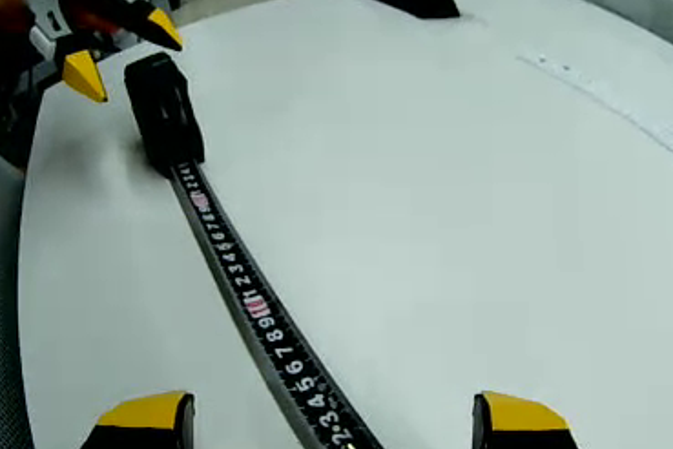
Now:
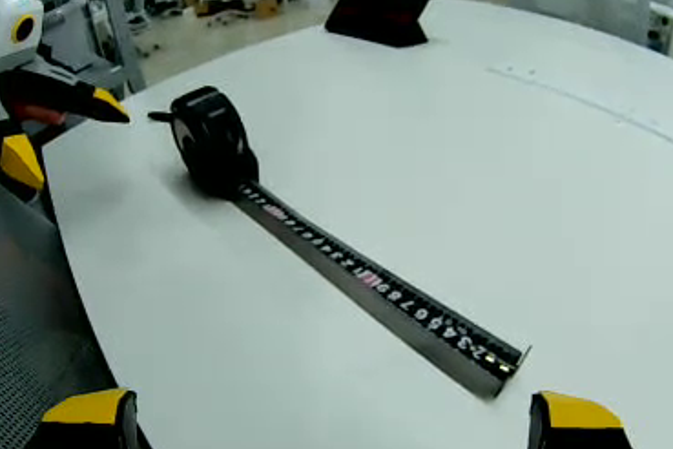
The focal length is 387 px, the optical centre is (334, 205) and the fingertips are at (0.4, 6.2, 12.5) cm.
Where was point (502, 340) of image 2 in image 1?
[371, 432]
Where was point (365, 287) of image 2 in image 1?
[247, 317]
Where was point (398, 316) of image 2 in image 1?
[269, 363]
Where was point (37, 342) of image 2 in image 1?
out of view
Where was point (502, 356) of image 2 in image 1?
out of view
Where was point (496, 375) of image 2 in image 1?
out of view
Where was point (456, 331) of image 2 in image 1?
[326, 401]
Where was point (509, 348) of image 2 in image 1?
[377, 444]
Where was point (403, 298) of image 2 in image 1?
[283, 341]
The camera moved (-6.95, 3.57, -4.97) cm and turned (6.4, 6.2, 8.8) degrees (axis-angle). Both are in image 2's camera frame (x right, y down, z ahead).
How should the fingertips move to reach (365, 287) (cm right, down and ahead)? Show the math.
Same point in image 1: (247, 317)
Lens distortion: small
With the camera's turn undone = (247, 317) rotated by (-6.4, -6.2, -8.8) degrees = (220, 386)
Parallax in x = 220 - 365 = -145 px
Pixels from centre = 220 - 334 = -114 px
Depth = (focal length * move right - pixels from centre * move ahead) / parallax = (387 * (-6.95) - (-114) * (-4.97)) / (-145) = (-2689.65 - 566.58) / (-145) = -3256.23 / (-145) = 22.5 cm
Right of the camera ≈ 1.9 cm
Down from the camera ≈ 4.9 cm
From the fingertips = (right, down, depth) - fingertips = (1.9, 4.9, 22.5) - (0.4, 6.2, 12.5) = (1.5, -1.3, 10.0) cm
Between the fingers? no
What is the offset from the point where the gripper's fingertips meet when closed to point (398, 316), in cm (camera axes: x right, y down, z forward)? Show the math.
Same point in image 1: (269, 363)
Lens distortion: small
With the camera's turn undone = (269, 363) rotated by (-6.4, -6.2, -8.8) degrees = (251, 432)
Parallax in x = 251 - 398 = -147 px
Pixels from centre = 251 - 334 = -83 px
Depth = (focal length * move right - pixels from centre * move ahead) / parallax = (387 * (-6.95) - (-83) * (-4.97)) / (-147) = (-2689.65 - 412.51) / (-147) = -3102.16 / (-147) = 21.1 cm
Right of the camera ≈ 3.7 cm
Down from the camera ≈ 6.3 cm
From the fingertips = (right, down, depth) - fingertips = (3.7, 6.3, 21.1) - (0.4, 6.2, 12.5) = (3.3, 0.1, 8.6) cm
Between the fingers? no
